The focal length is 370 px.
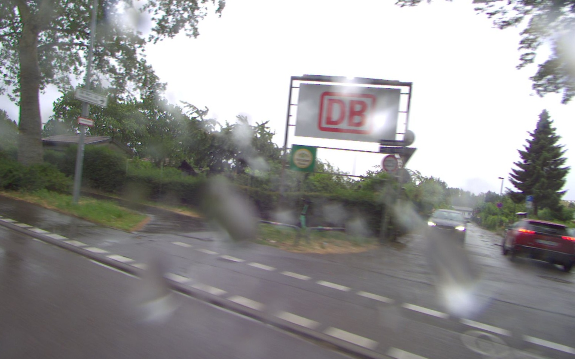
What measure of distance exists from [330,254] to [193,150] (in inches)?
982

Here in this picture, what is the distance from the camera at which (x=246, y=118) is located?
34.7 m

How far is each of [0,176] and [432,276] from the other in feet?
48.7

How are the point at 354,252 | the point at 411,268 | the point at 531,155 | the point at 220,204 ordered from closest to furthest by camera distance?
the point at 411,268
the point at 354,252
the point at 220,204
the point at 531,155

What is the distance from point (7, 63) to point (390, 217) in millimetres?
26382

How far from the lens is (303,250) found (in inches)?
327

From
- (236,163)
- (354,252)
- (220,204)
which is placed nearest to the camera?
(354,252)

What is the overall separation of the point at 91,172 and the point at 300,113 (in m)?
12.5

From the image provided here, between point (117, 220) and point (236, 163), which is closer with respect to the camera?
point (117, 220)

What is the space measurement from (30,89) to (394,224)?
49.2 feet

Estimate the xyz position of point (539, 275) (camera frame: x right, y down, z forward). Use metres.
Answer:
(6.67, 2.47, 10.20)

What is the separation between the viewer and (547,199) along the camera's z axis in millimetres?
31495

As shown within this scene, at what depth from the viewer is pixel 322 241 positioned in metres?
9.93

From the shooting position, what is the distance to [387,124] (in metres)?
14.2

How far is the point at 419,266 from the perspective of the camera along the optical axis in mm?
8382

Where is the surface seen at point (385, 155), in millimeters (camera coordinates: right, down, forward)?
(3263, -772, 12618)

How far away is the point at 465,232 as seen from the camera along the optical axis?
723 inches

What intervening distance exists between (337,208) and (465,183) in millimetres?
8229

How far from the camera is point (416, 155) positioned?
12.4 meters

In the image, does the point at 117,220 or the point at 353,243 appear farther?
the point at 353,243

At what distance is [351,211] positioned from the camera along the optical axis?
13.4 meters

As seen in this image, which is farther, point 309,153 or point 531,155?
point 531,155

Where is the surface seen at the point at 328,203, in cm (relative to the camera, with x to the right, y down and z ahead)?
(151, 86, 1376)
